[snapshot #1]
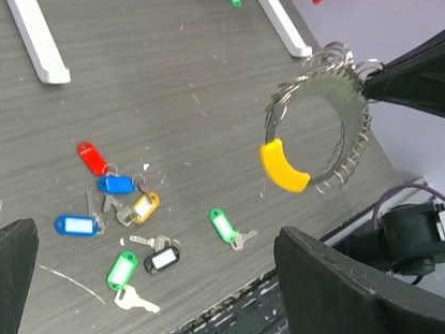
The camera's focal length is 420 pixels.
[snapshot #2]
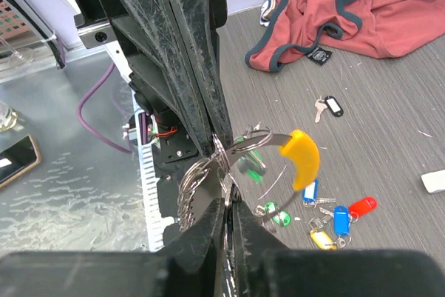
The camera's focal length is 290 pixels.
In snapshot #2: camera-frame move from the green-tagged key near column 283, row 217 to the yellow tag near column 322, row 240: 2.2 in right, 1.2 in down and 1.0 in back
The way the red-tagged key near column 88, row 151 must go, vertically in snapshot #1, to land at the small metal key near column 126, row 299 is down.
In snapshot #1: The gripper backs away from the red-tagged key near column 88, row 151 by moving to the right.
